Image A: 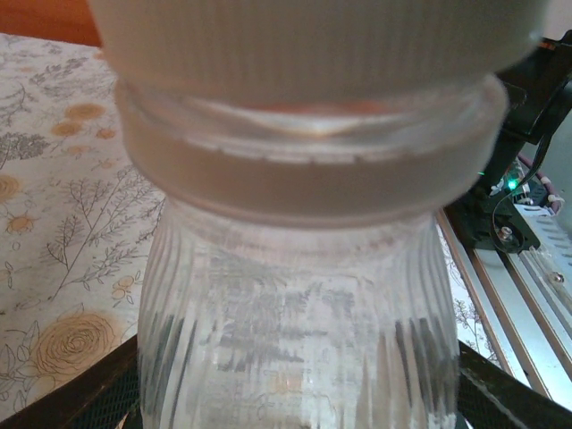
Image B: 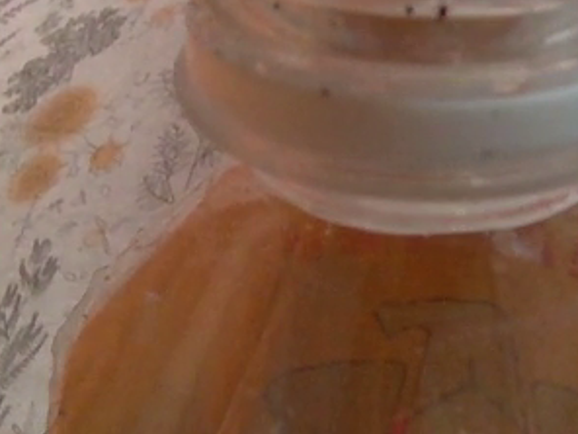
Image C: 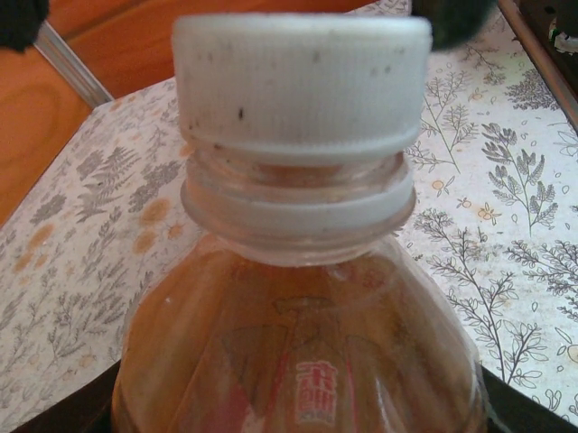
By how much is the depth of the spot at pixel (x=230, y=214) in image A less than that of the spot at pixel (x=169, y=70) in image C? 48.5 cm.
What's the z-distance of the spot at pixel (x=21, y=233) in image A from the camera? 25.0 cm.
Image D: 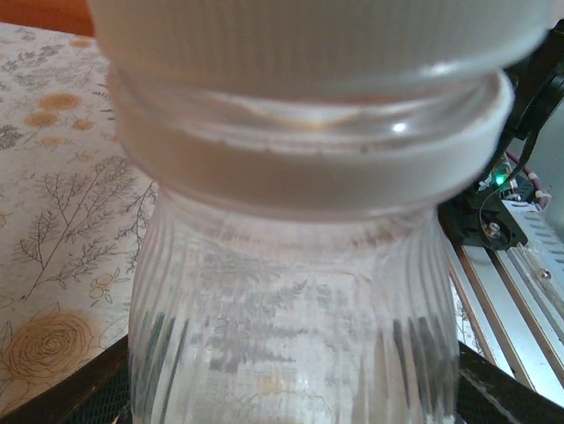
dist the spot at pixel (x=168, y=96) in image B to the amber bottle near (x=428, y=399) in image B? 33.8 cm.
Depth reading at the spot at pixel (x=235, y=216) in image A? 20.7 cm.
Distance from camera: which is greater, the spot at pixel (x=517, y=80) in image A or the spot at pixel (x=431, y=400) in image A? The spot at pixel (x=517, y=80) in image A.
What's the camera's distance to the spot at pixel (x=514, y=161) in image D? 38.0 cm.
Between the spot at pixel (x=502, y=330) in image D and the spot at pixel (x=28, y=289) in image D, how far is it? 31.0 cm.
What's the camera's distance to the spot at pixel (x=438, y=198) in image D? 33.7 cm.
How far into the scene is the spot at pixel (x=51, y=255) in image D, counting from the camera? 23.5 cm.
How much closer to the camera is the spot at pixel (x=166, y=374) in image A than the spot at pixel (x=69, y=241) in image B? 25.9 cm.
